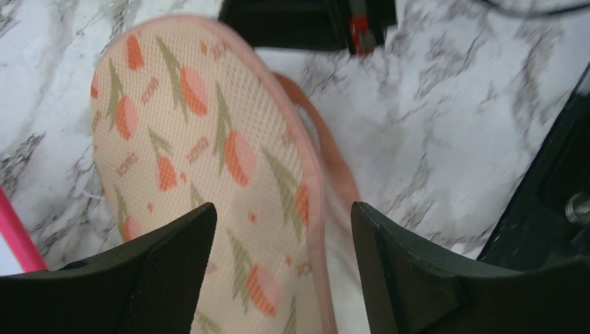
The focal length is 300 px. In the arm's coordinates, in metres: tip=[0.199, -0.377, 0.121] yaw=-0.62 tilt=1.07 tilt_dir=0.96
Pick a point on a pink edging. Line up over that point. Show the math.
Pink edging: pixel (13, 231)
Going straight down, the gripper lands at: (283, 208)
Error right in the image ≈ -0.106 m
Error up in the image ≈ -0.011 m
Image right, in the arm's axes = (cos(yaw), sin(yaw)) = (cos(-0.62), sin(-0.62)) = (0.814, -0.581)
Image up, in the arm's axes = (-sin(yaw), cos(yaw)) = (0.581, 0.814)
Move = error right × image right + error up × image up = -0.106 × (0.814, -0.581) + (-0.011) × (0.581, 0.814) = (-0.093, 0.053) m
New position = tip + move = (0.199, -0.377) + (-0.093, 0.053) = (0.106, -0.324) m
Distance to move = √((-0.093)² + 0.053²) = 0.107 m
Lined up to begin with (within 0.02 m)? 0.107 ≥ 0.02, so no
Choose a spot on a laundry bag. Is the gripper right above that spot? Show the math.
Laundry bag: pixel (203, 139)
Going straight down, the gripper lands at: (283, 208)
Error right in the image ≈ -0.048 m
Error up in the image ≈ 0.041 m
Image right, in the arm's axes = (cos(yaw), sin(yaw)) = (cos(-0.62), sin(-0.62)) = (0.814, -0.581)
Image up, in the arm's axes = (-sin(yaw), cos(yaw)) = (0.581, 0.814)
Move = error right × image right + error up × image up = -0.048 × (0.814, -0.581) + 0.041 × (0.581, 0.814) = (-0.015, 0.061) m
New position = tip + move = (0.199, -0.377) + (-0.015, 0.061) = (0.184, -0.316) m
Distance to move = √((-0.015)² + 0.061²) = 0.063 m
Lined up (within 0.02 m)? 0.063 ≥ 0.02, so no
